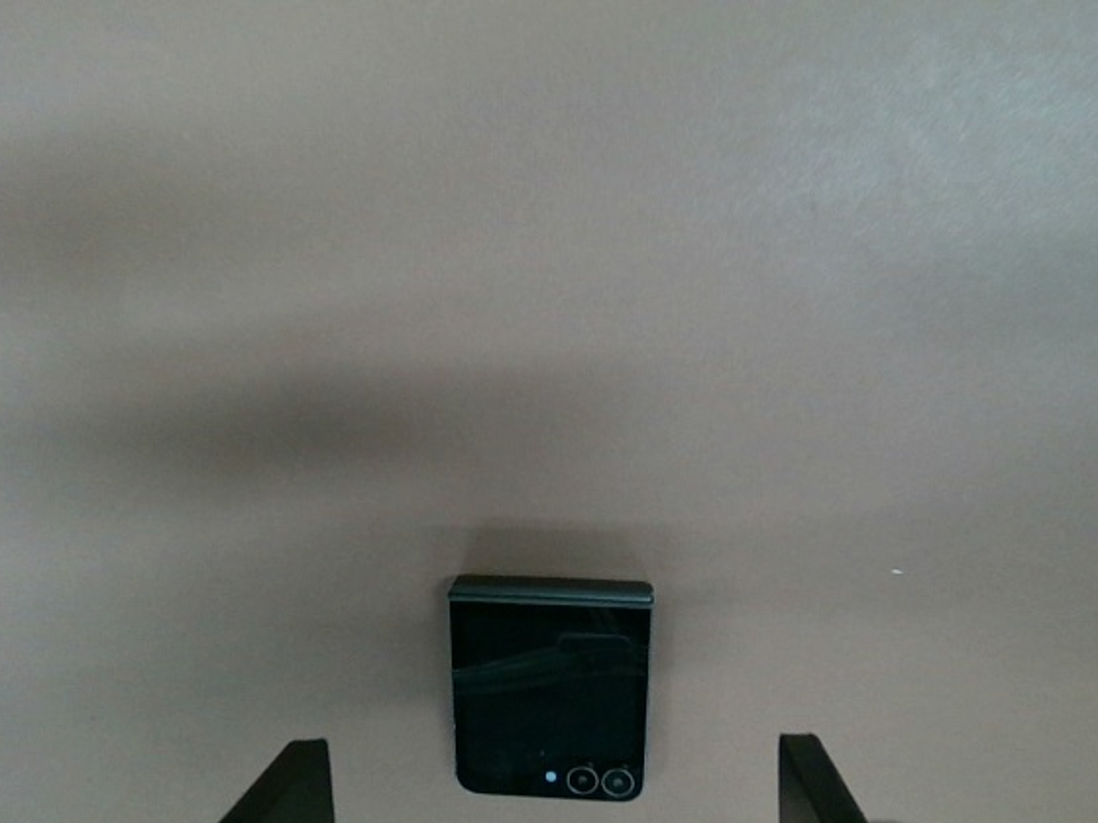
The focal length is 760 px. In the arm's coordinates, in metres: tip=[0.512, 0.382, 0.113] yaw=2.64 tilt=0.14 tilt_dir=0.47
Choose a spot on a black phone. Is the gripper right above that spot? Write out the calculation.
Black phone: pixel (550, 653)
Spot straight below the gripper: (596, 569)
Error right in the picture: about -0.014 m
Error up in the picture: about -0.026 m
Picture right, in the arm's axes = (cos(yaw), sin(yaw)) = (cos(2.64), sin(2.64)) = (-0.877, 0.481)
Picture up, in the arm's axes = (-sin(yaw), cos(yaw)) = (-0.481, -0.877)
Move = error right * picture right + error up * picture up = -0.014 * (-0.877, 0.481) + (-0.026) * (-0.481, -0.877) = (0.025, 0.016) m
Goal = tip + move = (0.512, 0.382) + (0.025, 0.016) = (0.537, 0.398) m
Distance to move = sqrt(0.025^2 + 0.016^2) = 0.030 m
Lined up (within 0.02 m)? 0.030 >= 0.02, so no
